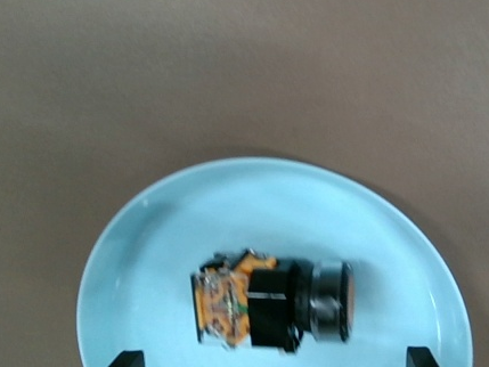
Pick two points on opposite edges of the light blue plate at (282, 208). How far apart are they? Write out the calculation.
True span ~ 17.9 cm
Edge pixels: (77, 309), (464, 306)
Span in pixels = sqrt((464 - 77)**2 + (309 - 306)**2) = 387 px
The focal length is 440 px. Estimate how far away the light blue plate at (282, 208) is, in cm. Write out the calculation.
Depth = focal length * true span / span in pixels = 440 * 17.9 / 387 = 20.4 cm
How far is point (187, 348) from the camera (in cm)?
22.8
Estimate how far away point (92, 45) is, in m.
0.200
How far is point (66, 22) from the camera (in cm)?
19.9
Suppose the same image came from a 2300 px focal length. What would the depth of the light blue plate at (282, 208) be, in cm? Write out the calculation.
Depth = focal length * true span / span in pixels = 2300 * 17.9 / 387 = 106.4 cm
